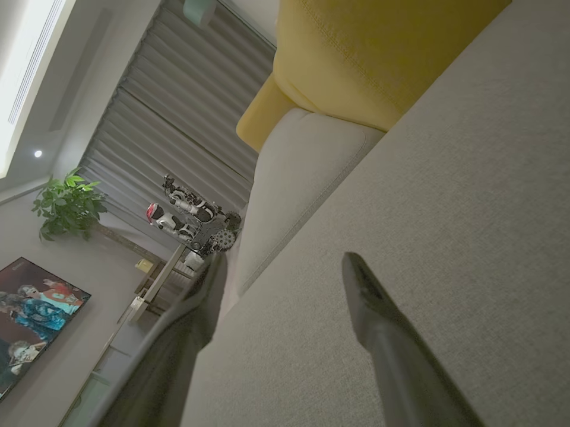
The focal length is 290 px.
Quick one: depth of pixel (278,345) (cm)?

roughly 31.9 cm

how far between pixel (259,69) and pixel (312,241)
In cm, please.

roughly 357.1 cm

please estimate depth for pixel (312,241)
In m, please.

roughly 0.417 m

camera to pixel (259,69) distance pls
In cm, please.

roughly 353.1 cm

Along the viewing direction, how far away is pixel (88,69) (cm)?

roughly 336.2 cm

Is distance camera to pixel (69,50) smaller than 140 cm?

no

